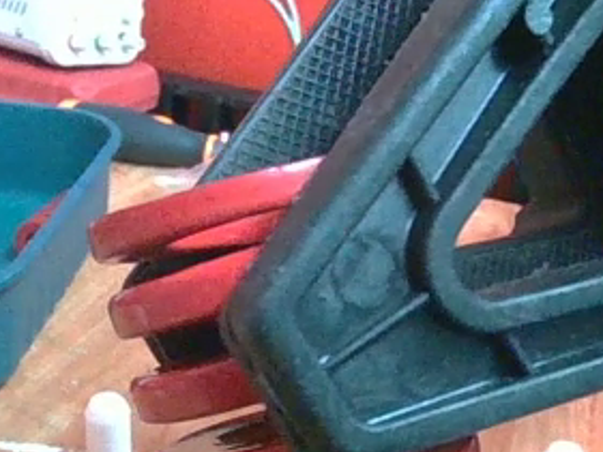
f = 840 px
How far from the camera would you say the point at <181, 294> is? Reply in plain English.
About 0.076 m.
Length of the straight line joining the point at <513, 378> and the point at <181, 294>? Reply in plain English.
They're about 0.031 m apart.
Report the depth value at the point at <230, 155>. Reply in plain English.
Close to 0.090 m.
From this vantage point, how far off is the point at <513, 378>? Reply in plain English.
It's about 0.061 m away.
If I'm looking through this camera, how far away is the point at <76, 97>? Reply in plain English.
The depth is 0.652 m.
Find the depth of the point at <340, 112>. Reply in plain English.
Roughly 0.095 m from the viewpoint.
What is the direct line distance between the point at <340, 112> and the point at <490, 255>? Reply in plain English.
Somewhere around 0.028 m.
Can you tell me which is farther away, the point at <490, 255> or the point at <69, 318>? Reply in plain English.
The point at <69, 318> is further.
